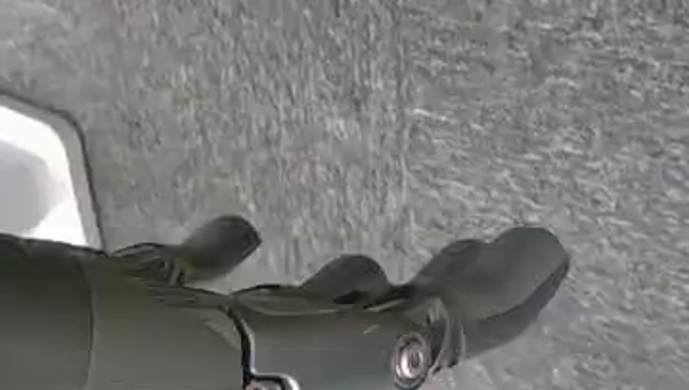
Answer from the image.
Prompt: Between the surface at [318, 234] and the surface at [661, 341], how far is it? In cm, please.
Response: 37.6

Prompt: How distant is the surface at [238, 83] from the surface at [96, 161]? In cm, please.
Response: 32.6

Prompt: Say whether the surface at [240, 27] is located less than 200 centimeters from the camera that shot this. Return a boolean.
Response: true

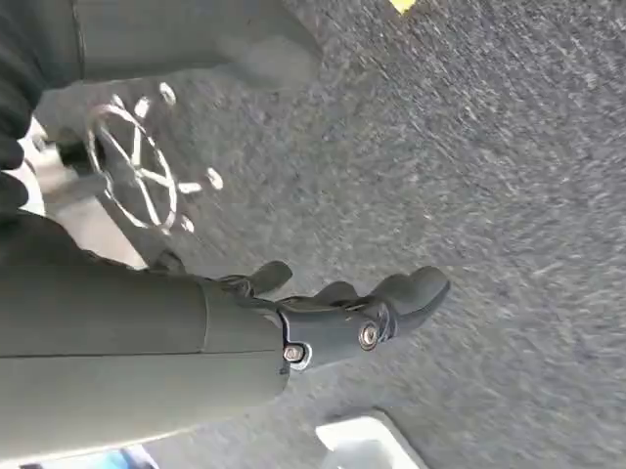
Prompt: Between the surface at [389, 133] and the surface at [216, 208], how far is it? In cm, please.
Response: 50.4

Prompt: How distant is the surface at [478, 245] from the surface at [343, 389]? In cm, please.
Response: 55.9

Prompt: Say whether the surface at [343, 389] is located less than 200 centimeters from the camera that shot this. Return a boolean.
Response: true

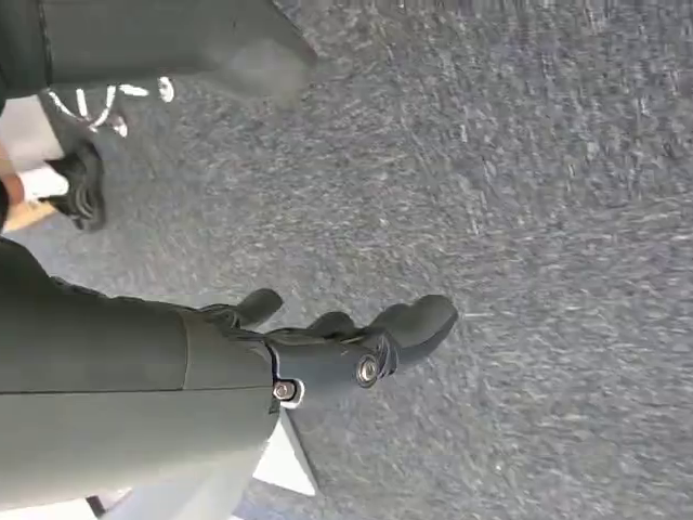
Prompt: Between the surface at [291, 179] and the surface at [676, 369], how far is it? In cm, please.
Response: 61.0

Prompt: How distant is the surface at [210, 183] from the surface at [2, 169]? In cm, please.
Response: 56.3

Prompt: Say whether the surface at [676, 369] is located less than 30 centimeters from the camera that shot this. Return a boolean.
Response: false

